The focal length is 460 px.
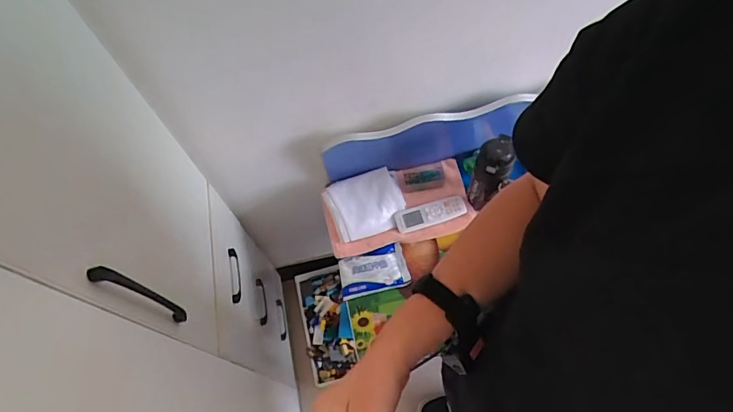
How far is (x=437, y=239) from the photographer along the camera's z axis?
1.029 metres

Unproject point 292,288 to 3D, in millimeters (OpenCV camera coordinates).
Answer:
(-245, 274, 1533)

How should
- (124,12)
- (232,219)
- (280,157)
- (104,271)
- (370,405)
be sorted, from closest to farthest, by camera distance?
(370,405) → (104,271) → (124,12) → (280,157) → (232,219)

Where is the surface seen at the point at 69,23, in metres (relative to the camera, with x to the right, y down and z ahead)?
(-0.387, -0.238, 0.605)

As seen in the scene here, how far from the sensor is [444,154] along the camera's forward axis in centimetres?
111.6

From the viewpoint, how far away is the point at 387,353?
17.69 inches

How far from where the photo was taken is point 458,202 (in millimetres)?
1026

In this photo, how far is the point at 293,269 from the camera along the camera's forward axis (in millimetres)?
1501

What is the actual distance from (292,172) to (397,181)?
240mm

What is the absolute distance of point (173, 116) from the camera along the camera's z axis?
773 millimetres

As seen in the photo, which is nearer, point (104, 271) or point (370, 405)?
point (370, 405)

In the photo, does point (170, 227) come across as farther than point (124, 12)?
Yes

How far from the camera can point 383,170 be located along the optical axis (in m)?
1.070

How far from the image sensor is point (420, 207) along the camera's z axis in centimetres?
103.6

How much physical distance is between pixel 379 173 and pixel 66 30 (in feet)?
2.109

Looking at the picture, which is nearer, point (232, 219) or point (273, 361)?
point (232, 219)

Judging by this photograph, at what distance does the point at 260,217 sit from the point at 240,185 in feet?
0.519

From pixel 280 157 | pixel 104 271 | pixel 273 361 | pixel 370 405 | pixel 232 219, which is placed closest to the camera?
pixel 370 405

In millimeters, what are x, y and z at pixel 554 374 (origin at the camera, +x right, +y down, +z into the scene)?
(132, 118, 325)

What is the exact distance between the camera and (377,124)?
94.9 cm

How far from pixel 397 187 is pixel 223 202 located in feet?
1.298

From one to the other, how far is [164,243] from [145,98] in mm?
406

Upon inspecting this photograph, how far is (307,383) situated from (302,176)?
748 millimetres
